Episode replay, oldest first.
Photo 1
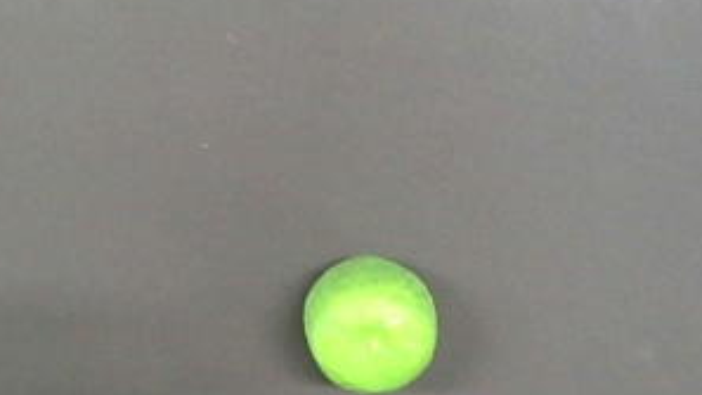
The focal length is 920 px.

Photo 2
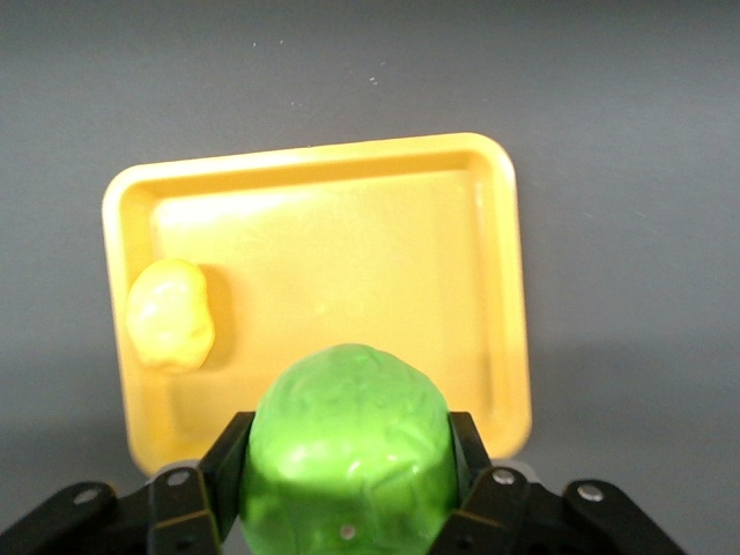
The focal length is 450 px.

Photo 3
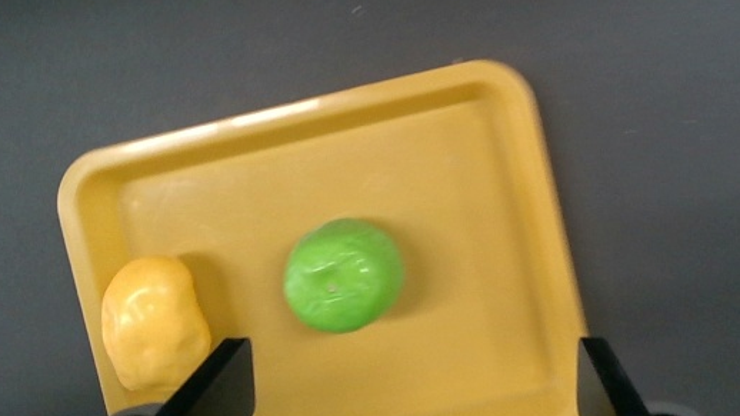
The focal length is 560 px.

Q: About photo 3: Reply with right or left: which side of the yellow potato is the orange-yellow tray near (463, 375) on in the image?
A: right
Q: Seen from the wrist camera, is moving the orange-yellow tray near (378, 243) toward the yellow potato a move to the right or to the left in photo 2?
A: left
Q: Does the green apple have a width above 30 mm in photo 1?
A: yes
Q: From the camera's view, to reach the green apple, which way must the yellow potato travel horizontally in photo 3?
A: right
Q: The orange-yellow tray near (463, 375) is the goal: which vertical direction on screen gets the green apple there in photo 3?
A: down
